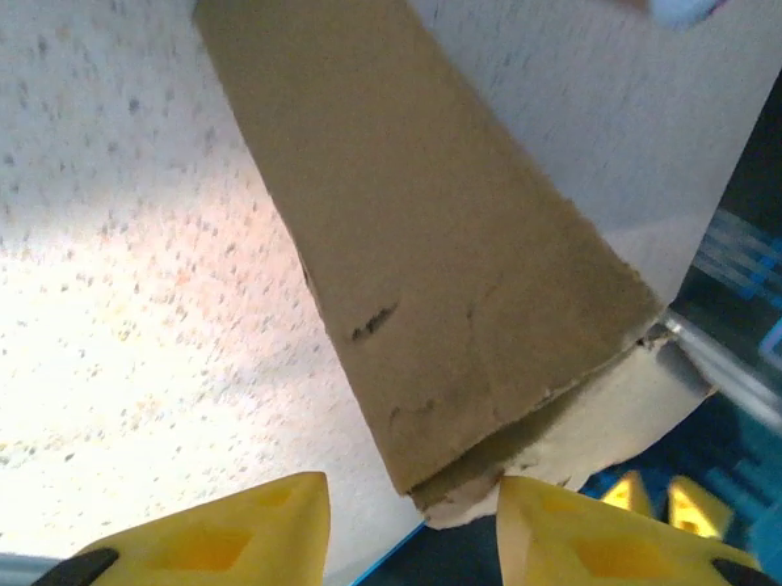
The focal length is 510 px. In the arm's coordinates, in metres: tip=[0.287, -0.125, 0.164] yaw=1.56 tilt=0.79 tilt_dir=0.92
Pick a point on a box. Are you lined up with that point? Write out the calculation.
Box: pixel (433, 262)
Going straight down, the gripper lands at: (121, 133)
Offset right in the image ≈ 0.024 m
Offset up in the image ≈ 0.028 m (measured parallel to the ground, though from here the point appears below the landing spot)
Image right, in the arm's axes = (cos(yaw), sin(yaw)) = (cos(1.56), sin(1.56)) = (0.011, 1.000)
Image up, in the arm's axes = (-sin(yaw), cos(yaw)) = (-1.000, 0.011)
Move = offset right × image right + offset up × image up = 0.024 × (0.011, 1.000) + 0.028 × (-1.000, 0.011) = (-0.028, 0.024) m
Target = tip + move = (0.287, -0.125) + (-0.028, 0.024) = (0.259, -0.101) m
Length of the move = √((-0.028)² + 0.024²) = 0.037 m
Lined up (within 0.02 m)? 0.037 ≥ 0.02, so no
